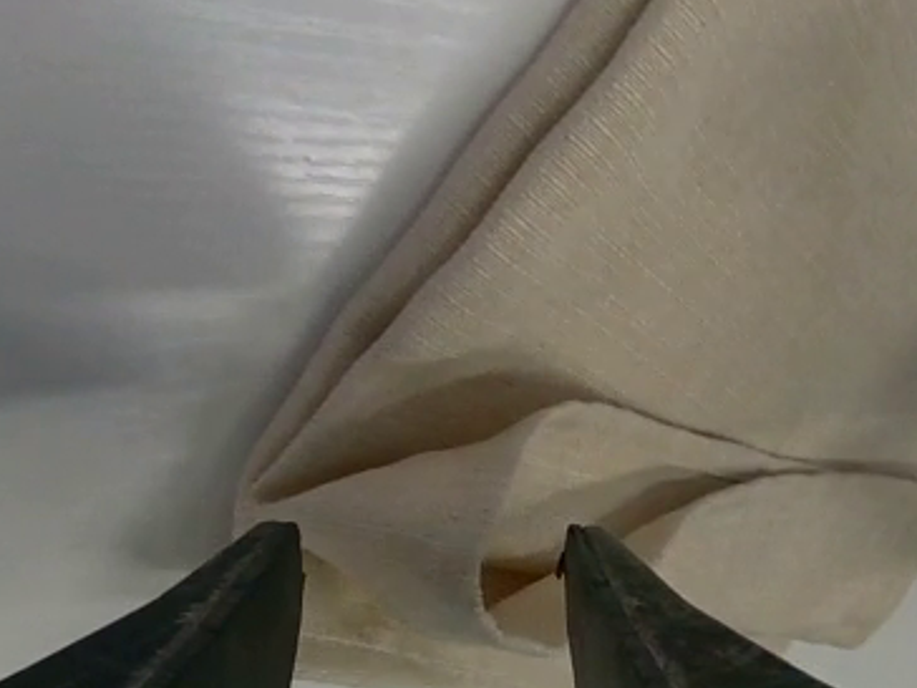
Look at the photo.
I need to line up with the cloth at pixel (862, 147). How far sideways?
3.6 inches right.
Would the cloth at pixel (862, 147) remain out ahead of the end effector after it moves 9 inches forward?
No.
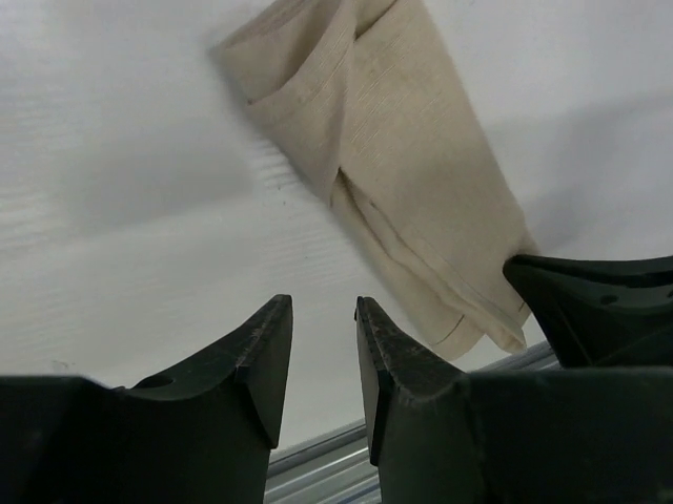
I need to line up with the cloth at pixel (349, 83). How far sideways?
0.4 inches right.
Would the cloth at pixel (349, 83) remain out ahead of the end effector after it moves 2 inches forward?
Yes.
